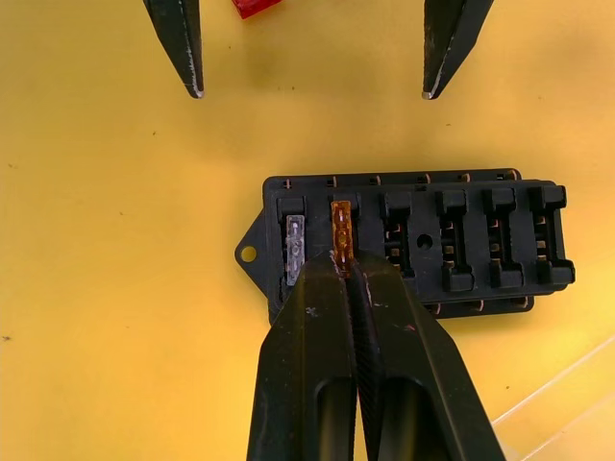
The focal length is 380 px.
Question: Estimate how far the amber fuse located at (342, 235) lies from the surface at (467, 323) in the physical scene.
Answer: Just about 6 cm.

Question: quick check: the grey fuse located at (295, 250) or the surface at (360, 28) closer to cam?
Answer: The grey fuse located at (295, 250) is nearer.

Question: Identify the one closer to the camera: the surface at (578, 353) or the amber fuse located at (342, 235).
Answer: Should be the amber fuse located at (342, 235).

